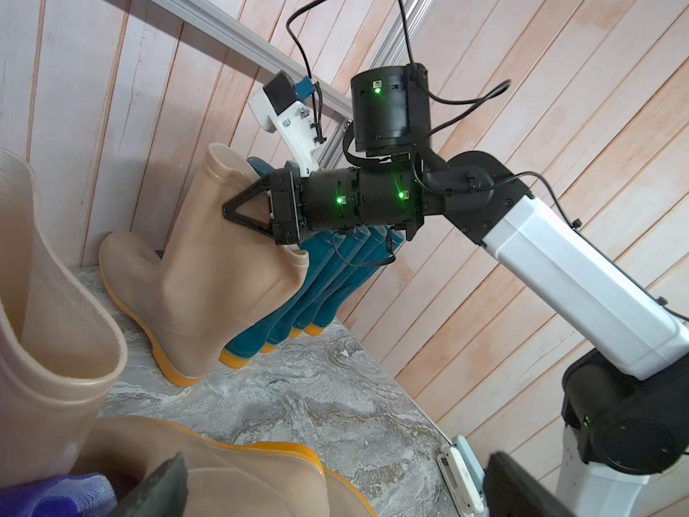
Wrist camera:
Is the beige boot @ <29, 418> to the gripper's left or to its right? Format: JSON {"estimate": "left"}
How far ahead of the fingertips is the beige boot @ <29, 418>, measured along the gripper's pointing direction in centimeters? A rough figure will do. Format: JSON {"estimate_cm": 3}
